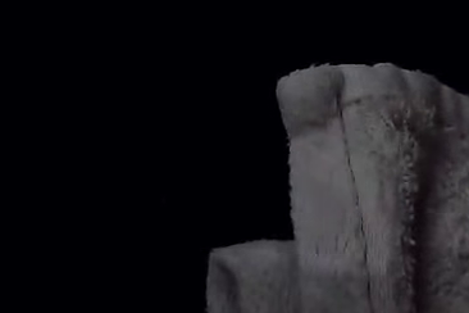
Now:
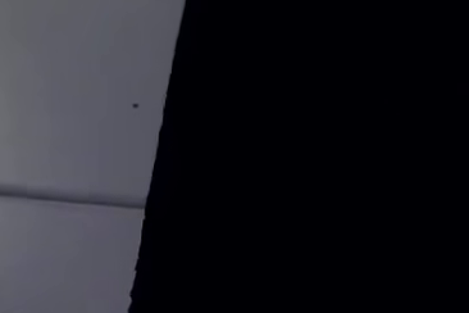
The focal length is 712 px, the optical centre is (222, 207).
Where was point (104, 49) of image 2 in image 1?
out of view
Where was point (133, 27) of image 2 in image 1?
out of view
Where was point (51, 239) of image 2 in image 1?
out of view
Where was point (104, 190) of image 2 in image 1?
out of view
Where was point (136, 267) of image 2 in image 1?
out of view
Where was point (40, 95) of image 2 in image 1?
out of view
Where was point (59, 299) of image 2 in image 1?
out of view
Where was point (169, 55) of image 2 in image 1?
out of view
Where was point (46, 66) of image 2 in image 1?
out of view
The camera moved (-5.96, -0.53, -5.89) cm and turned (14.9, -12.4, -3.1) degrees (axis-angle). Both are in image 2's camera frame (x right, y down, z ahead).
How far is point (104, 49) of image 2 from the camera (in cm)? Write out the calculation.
In image 1: out of view, so can't triangulate
Estimated depth ≈ 27.8 cm
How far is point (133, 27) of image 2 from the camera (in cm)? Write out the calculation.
In image 1: out of view, so can't triangulate
Estimated depth ≈ 28.2 cm
